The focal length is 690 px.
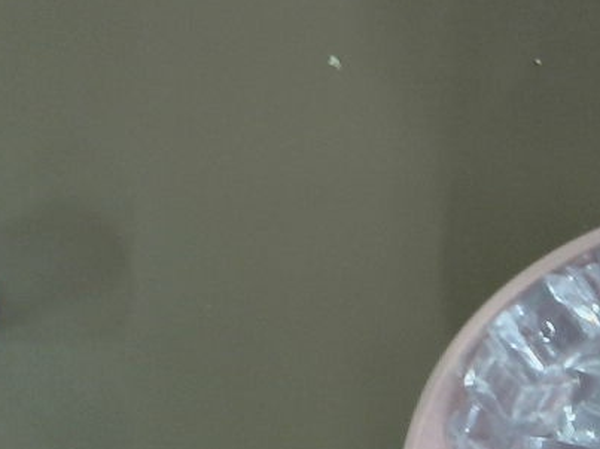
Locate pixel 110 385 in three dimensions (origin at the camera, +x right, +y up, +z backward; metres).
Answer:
(-0.104, -0.090, -0.392)

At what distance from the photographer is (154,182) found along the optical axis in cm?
35.1

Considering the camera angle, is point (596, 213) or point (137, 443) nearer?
point (596, 213)

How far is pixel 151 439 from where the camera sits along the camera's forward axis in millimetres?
385

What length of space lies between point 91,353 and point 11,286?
0.217 feet

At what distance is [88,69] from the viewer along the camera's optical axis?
358 millimetres

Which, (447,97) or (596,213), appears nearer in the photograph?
(596,213)

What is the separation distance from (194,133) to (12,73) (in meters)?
0.120

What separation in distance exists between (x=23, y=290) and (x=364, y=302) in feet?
0.705

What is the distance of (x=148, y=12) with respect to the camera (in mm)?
333

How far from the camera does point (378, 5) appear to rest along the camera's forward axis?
0.910 ft

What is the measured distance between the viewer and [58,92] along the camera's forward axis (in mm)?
370

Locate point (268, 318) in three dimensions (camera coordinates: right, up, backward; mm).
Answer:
(-15, -45, -332)

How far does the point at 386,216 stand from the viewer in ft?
0.961

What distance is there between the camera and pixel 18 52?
0.379m

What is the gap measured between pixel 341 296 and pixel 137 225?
11.8 cm

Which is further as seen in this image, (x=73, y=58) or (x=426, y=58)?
(x=73, y=58)

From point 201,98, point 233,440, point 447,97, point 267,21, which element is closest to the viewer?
point 447,97

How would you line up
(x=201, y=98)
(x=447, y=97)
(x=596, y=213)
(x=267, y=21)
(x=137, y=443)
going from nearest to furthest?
(x=596, y=213)
(x=447, y=97)
(x=267, y=21)
(x=201, y=98)
(x=137, y=443)

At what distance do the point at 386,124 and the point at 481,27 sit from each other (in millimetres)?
54

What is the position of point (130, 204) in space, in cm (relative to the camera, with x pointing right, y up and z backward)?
(-8.6, 1.0, -36.1)

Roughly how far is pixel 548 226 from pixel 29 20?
0.922 feet

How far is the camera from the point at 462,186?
274 mm
